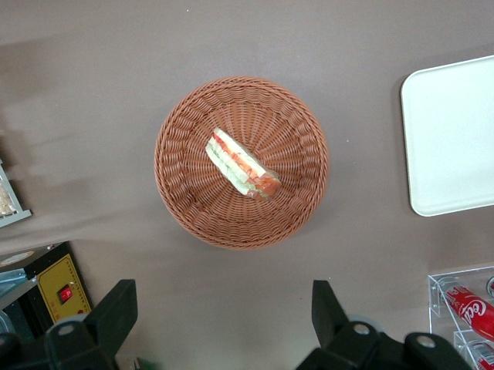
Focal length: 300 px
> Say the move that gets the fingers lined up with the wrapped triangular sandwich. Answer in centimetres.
0.2 to the right / 4.2 up
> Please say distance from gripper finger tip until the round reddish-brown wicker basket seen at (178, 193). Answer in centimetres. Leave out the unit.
39.5
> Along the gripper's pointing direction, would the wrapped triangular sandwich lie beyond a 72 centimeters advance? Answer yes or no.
No
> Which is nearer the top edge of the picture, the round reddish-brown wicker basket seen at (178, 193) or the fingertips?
The round reddish-brown wicker basket seen at (178, 193)
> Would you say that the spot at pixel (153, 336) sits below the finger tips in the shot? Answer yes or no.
Yes
